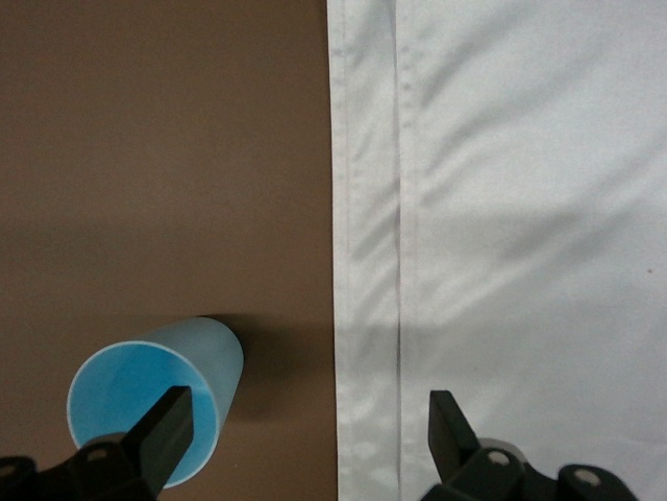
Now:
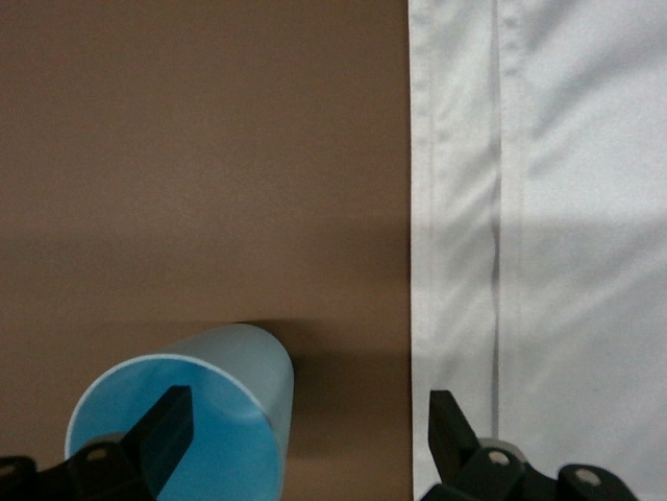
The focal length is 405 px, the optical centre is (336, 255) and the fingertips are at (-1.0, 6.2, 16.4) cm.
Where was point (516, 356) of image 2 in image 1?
[414, 343]
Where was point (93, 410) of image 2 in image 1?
[84, 385]
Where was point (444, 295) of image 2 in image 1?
[358, 296]
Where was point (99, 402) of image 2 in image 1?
[89, 379]
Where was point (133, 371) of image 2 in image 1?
[114, 354]
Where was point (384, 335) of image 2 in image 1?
[313, 324]
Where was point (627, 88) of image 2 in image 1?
[497, 138]
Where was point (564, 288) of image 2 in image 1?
[450, 291]
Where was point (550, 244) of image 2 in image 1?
[440, 257]
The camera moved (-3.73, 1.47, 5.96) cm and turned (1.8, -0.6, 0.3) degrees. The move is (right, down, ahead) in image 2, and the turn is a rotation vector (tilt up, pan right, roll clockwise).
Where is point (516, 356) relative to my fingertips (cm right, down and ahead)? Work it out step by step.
Match in image 1: (414, 343)
Lens distortion: small
With the camera's turn undone = (414, 343) rotated by (-1.8, 0.6, -0.3) degrees = (419, 356)
Parallax in x = 419 - 516 = -97 px
Pixels from centre = 419 - 336 = 83 px
Depth = (focal length · move right - pixels from centre · move ahead) / parallax = (405 · (-3.73) - 83 · 5.96) / (-97) = (-1510.65 - 494.68) / (-97) = -2005.33 / (-97) = 20.7 cm
Right of the camera = (x - centre x) · depth / focal length = (516 - 336) · 20.7 / 405 = 9.2 cm
Down from the camera = (y - centre y) · depth / focal length = (356 - 255) · 20.7 / 405 = 5.2 cm
From the fingertips = (right, down, depth) - fingertips = (9.2, 5.2, 20.7) - (-1.0, 6.2, 16.4) = (10.2, -1.0, 4.3) cm
Between the fingers? no
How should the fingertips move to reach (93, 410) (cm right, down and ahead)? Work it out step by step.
Match in image 1: (84, 385)
Lens distortion: small, but there's too little parallax to triangulate reliably
Depth by eye ≈ 14.6 cm
Right of the camera ≈ -8.9 cm
Down from the camera ≈ 5.7 cm
From the fingertips = (right, down, depth) - fingertips = (-8.9, 5.7, 14.6) - (-1.0, 6.2, 16.4) = (-7.9, -0.5, -1.8) cm
Between the fingers? no
